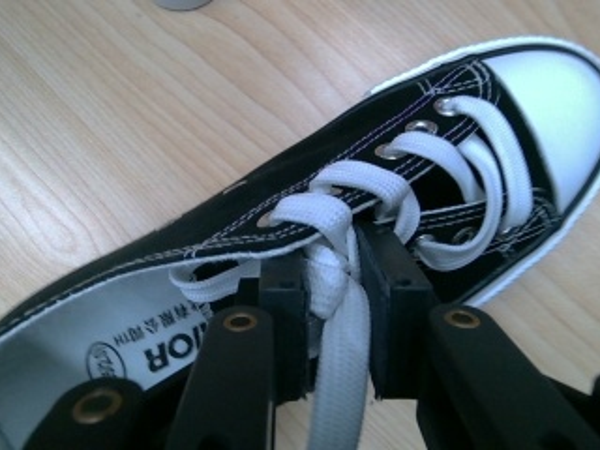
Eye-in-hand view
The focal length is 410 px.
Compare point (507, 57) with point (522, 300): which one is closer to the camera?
Point (507, 57).
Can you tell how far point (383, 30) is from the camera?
18.7 centimeters.
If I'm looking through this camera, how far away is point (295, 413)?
16.8 centimeters.
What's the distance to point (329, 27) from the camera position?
18.6 centimeters.
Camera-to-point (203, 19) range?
18.2 centimeters.
